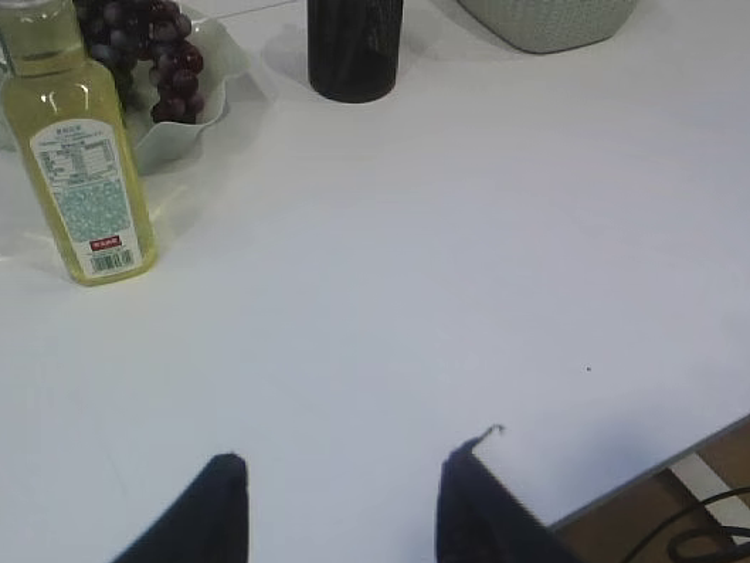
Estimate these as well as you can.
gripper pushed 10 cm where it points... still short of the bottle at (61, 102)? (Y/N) Y
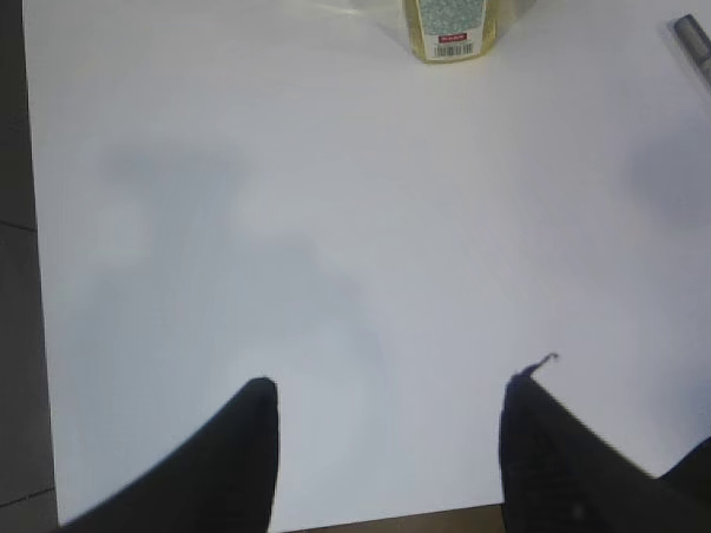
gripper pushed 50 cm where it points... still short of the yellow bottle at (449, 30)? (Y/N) N
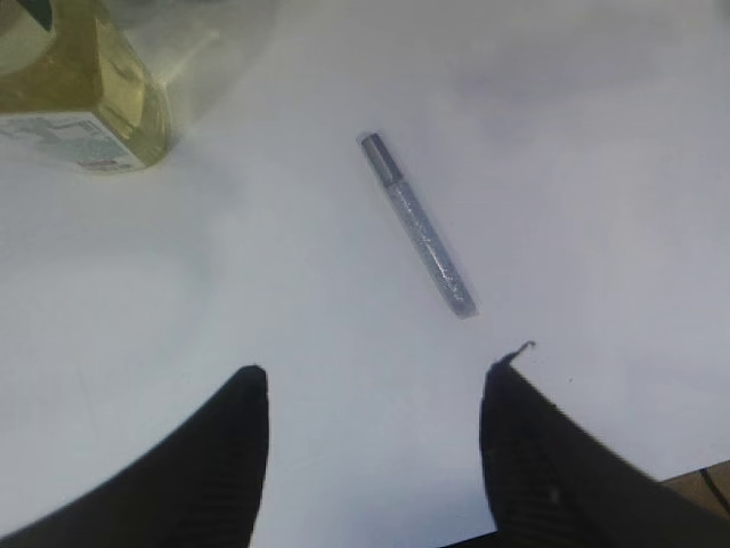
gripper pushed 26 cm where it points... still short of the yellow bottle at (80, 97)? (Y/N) N
